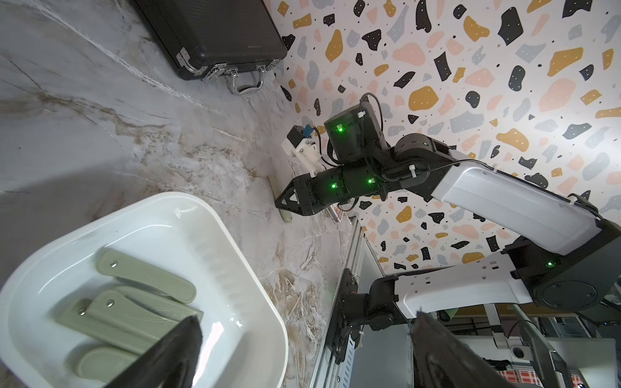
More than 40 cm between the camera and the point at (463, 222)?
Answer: yes
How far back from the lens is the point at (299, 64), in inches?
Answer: Approximately 23.2 in.
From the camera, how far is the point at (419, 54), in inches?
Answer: Looks like 19.6 in.
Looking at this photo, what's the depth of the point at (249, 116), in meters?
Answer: Roughly 0.444 m.
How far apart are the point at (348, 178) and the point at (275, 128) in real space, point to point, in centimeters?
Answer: About 25.3 cm.
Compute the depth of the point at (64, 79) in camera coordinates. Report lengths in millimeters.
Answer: The point at (64, 79) sits about 222 mm away.
